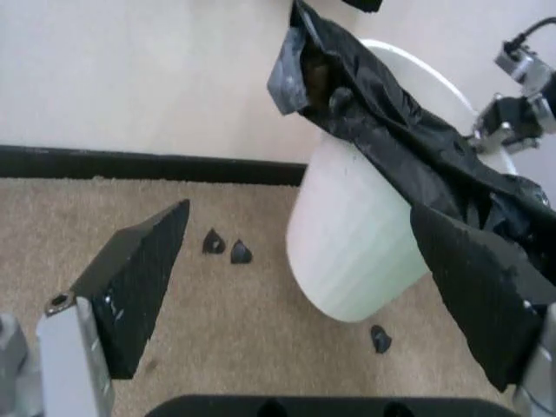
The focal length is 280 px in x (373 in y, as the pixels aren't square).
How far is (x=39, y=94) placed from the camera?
468mm

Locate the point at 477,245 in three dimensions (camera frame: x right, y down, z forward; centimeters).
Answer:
(6.6, 0.8, 9.2)

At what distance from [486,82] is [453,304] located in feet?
2.750

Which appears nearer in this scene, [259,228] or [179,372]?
[179,372]

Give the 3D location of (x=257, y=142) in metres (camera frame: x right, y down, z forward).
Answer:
(-0.041, -0.119, 0.648)

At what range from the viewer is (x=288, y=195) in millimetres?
724

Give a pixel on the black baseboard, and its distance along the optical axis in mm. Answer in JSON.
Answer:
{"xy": [130, 163], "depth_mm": 584}

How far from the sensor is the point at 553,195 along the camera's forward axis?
2.645 feet

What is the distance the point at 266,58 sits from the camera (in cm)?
53.9

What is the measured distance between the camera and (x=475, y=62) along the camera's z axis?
26.84 inches

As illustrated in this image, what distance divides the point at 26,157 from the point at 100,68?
0.201m

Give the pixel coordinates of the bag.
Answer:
(400,147)

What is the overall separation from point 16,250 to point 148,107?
28.0 centimetres

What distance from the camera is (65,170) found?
1.800ft

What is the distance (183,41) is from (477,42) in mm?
654

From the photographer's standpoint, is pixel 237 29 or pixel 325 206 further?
pixel 237 29

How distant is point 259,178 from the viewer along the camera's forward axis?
701 millimetres

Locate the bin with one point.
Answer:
[356,252]

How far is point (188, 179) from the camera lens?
0.644 metres
